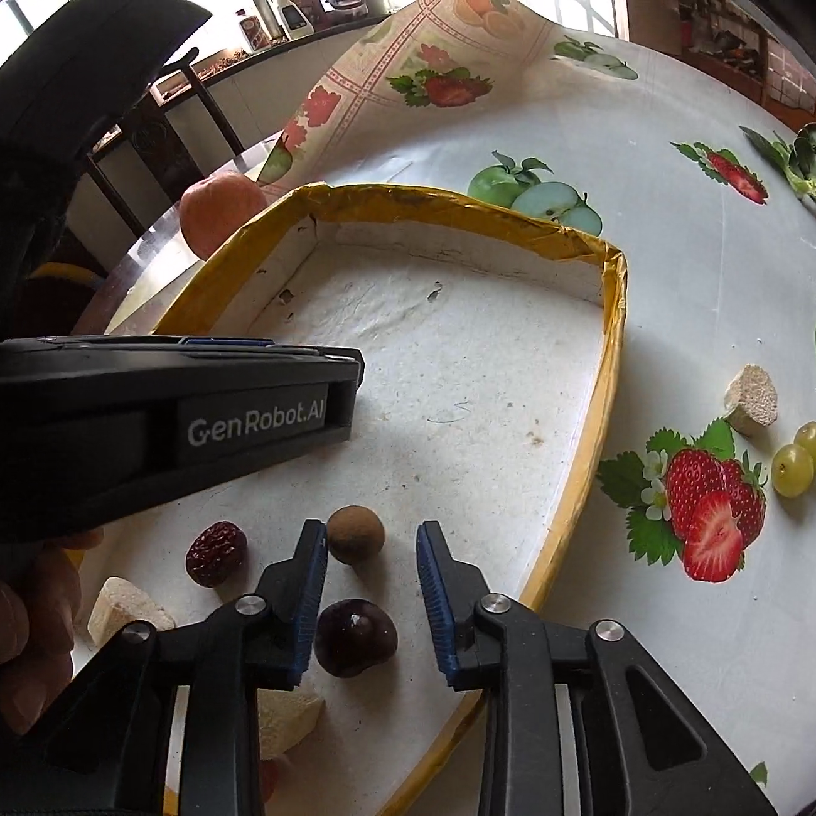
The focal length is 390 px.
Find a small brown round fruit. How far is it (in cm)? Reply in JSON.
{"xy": [354, 534], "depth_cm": 12.5}
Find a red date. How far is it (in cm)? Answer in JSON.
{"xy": [215, 553], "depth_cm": 14.0}
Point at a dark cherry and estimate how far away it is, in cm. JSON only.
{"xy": [354, 636], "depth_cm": 10.9}
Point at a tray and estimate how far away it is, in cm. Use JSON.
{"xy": [613, 351], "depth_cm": 10.8}
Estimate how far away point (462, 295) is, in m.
0.182
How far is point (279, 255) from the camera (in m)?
0.206
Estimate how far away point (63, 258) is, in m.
0.777
